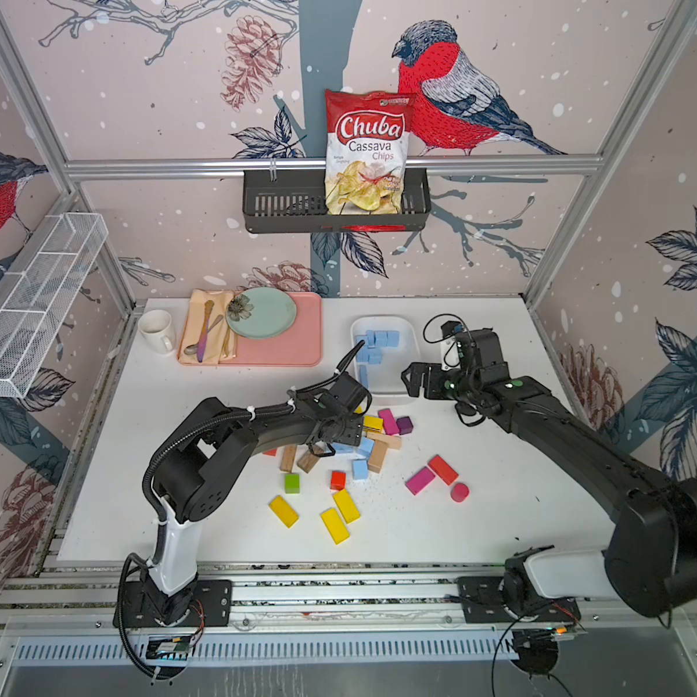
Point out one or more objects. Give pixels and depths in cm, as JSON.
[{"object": "red block", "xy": [449, 476], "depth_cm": 88.8}, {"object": "pink cylinder block", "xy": [459, 491], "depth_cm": 85.9}, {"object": "yellow block", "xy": [289, 518], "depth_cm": 83.7}, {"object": "pale wood block", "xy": [392, 441], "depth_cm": 93.6}, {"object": "green cube block", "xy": [292, 482], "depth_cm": 87.9}, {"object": "yellow block", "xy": [337, 530], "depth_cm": 82.6}]
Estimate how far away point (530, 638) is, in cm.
71.1
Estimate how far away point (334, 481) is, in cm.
87.0
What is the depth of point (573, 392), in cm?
108.4
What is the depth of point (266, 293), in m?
1.224
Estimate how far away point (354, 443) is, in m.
0.854
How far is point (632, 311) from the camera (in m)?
0.883
